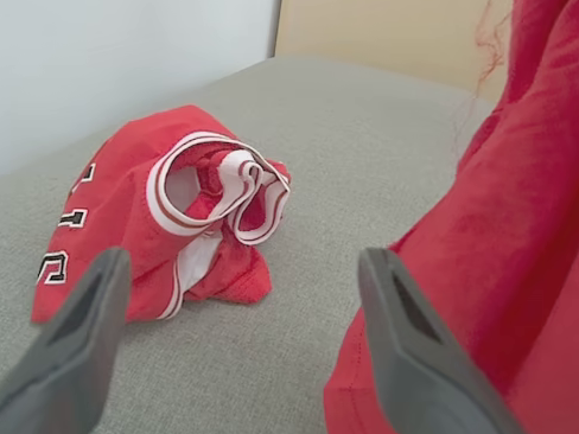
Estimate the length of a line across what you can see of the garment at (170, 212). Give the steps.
Actual span ≈ 15.4 cm
Endpoints: (60, 214), (282, 211)
Span in pixels = √((282 - 60)² + (214 - 211)²) = 222 px
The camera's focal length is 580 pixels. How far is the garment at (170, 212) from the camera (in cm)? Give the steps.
Depth = focal length × actual span / span in pixels = 580 × 15.4 / 222 = 40.2 cm
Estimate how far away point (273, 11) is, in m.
1.405
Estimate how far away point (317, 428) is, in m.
0.350
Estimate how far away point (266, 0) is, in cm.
136.2
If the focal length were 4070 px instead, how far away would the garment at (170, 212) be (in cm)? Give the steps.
Depth = focal length × actual span / span in pixels = 4070 × 15.4 / 222 = 282.3 cm
